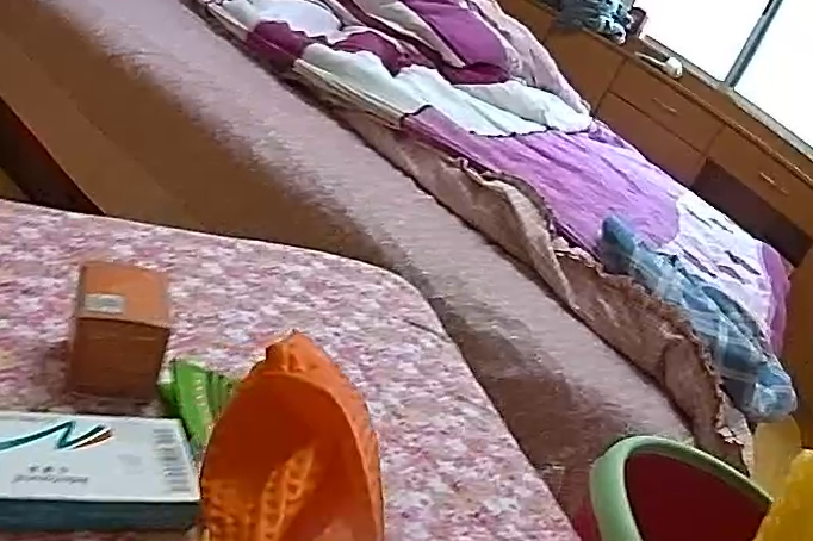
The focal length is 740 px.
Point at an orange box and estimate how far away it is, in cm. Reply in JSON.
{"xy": [124, 318], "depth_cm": 32.3}
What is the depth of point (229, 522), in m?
0.095
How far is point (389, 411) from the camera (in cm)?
43.9
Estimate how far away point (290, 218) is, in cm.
101.8
